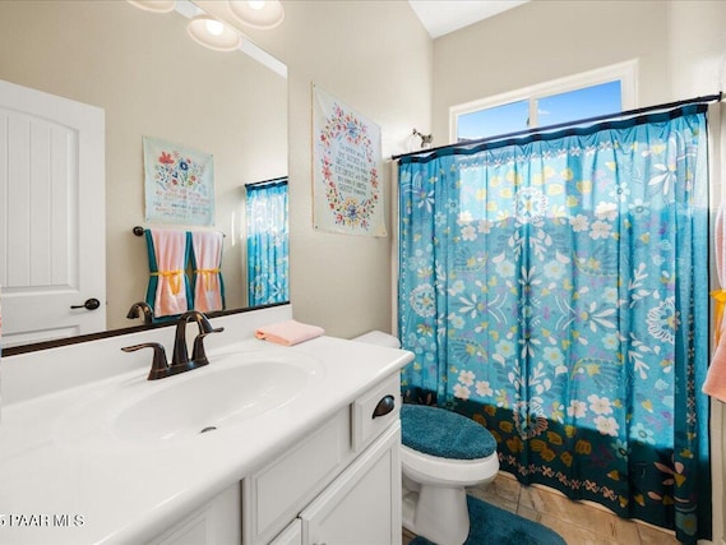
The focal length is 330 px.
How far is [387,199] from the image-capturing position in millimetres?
1993

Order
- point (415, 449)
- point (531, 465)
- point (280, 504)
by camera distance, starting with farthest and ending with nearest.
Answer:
point (531, 465), point (415, 449), point (280, 504)

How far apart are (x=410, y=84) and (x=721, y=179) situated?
5.54 ft

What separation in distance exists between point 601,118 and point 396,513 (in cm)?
178

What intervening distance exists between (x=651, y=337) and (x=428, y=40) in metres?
2.39

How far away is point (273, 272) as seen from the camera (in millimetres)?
1283

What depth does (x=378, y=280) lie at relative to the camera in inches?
76.2

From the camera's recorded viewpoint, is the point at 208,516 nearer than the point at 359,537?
Yes

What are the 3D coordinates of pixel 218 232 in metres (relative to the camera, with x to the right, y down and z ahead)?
(-0.48, -0.13, 1.10)

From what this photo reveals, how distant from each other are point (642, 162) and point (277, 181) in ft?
5.02

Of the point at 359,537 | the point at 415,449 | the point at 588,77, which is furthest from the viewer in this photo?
the point at 588,77

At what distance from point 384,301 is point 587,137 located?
131cm

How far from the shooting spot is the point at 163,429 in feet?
2.48

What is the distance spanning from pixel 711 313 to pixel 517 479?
1.15 m

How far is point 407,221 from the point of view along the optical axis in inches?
76.6

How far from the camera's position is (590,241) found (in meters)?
1.47

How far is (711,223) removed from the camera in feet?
4.17

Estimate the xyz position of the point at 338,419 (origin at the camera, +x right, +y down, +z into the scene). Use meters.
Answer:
(-0.06, 0.33, 0.74)

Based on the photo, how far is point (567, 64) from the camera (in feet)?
6.67

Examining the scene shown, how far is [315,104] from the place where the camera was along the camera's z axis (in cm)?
144

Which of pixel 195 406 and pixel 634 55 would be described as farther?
pixel 634 55

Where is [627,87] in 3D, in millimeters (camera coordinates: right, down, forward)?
(1561, -1094, 1918)

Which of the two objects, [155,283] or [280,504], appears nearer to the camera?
[280,504]
